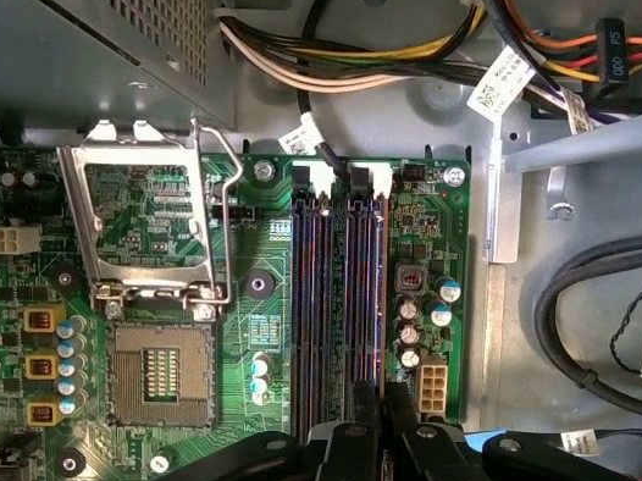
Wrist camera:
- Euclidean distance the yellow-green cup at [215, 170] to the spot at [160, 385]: no yellow-green cup visible
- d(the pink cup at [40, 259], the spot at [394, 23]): no pink cup in view
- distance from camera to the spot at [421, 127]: 19.1 centimeters
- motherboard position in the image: [261, 353]
